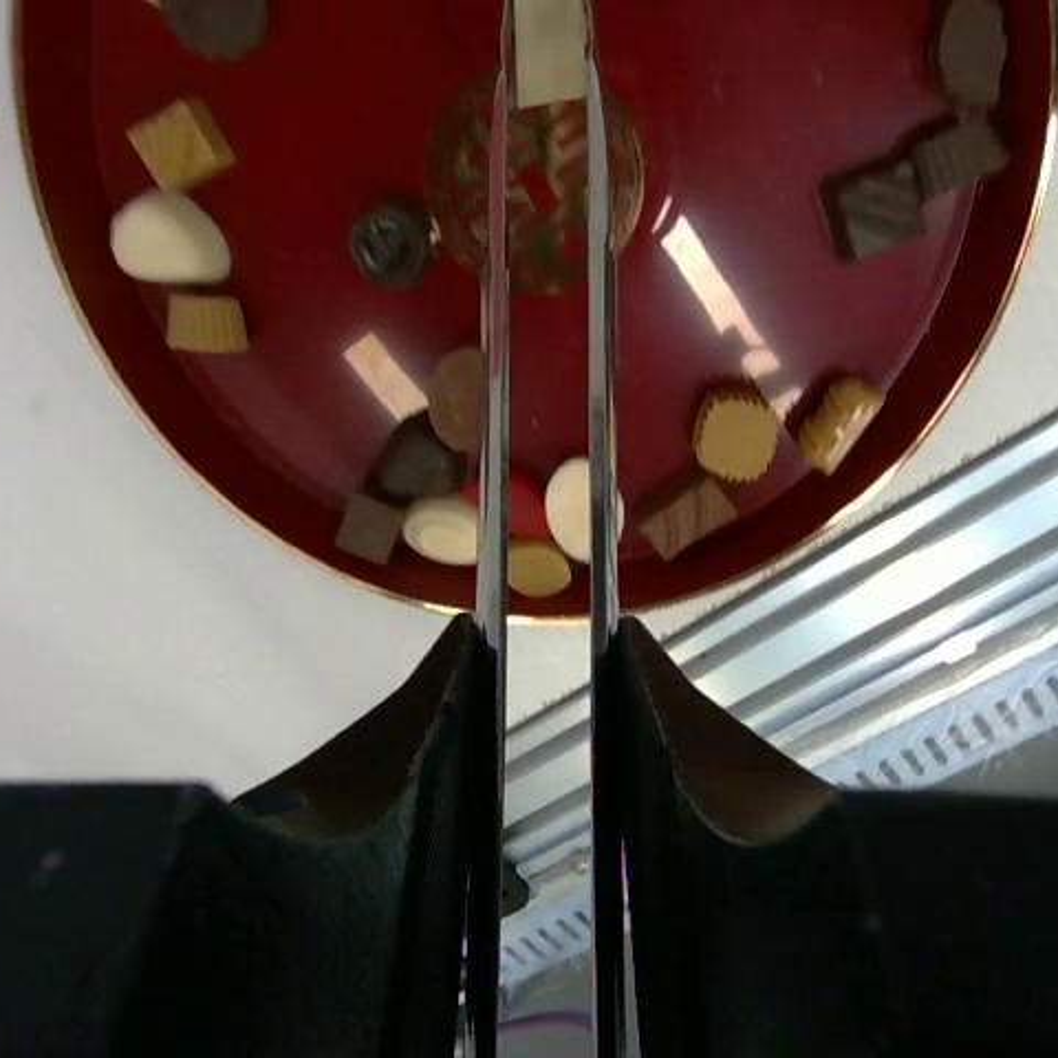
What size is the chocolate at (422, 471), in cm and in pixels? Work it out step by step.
True size ≈ 2.7 cm
Endpoints: (391, 437), (443, 494)
Apparent size = √((443 − 391)² + (494 − 437)²) = 77 px
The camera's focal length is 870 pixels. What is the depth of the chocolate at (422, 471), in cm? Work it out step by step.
Distance from the camera = focal length × true size ÷ apparent size = 870 × 2.7 ÷ 77 = 30.5 cm
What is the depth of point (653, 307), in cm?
29.1
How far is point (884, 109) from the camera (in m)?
0.262
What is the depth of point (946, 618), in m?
0.345
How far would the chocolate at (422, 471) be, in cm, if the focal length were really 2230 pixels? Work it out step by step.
Distance from the camera = focal length × true size ÷ apparent size = 2230 × 2.7 ÷ 77 = 78.2 cm
